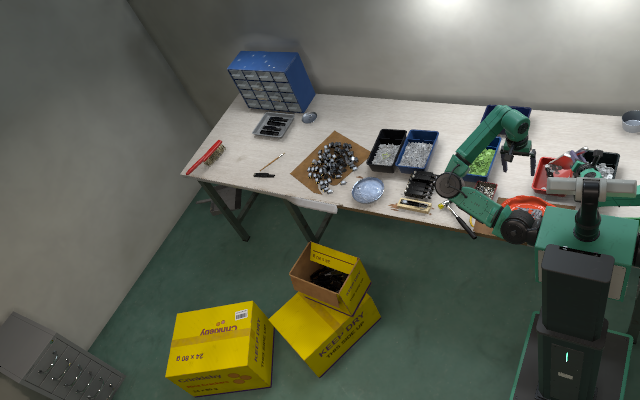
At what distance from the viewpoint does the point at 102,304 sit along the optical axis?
133.36 inches

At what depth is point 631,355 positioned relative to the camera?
7.664ft

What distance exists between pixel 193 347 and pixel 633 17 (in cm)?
245.3

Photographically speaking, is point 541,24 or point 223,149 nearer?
point 541,24

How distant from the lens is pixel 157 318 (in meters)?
3.330

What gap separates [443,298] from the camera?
2.792 metres

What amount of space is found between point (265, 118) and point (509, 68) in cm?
135.1

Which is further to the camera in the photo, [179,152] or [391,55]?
[179,152]

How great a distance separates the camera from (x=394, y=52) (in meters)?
2.568

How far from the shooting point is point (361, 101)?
2.851 metres

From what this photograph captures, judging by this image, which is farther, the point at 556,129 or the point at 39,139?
the point at 39,139

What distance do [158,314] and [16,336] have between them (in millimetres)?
820

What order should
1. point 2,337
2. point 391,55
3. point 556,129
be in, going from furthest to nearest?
point 2,337 > point 391,55 > point 556,129

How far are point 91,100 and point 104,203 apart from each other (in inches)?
25.15

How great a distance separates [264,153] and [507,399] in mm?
1705

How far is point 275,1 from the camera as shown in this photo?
264.3cm

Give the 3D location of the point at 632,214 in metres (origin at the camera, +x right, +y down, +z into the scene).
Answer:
(1.169, 0.054, 1.953)

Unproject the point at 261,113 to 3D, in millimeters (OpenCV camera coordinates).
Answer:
(-344, -509, 3073)

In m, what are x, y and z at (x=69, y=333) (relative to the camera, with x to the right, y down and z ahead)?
(-1.542, 0.822, 3.214)

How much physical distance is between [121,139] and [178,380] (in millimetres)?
1539

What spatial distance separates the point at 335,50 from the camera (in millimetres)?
2733

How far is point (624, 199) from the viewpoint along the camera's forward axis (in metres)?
1.730

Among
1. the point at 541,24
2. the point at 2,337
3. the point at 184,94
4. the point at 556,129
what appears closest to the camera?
the point at 541,24
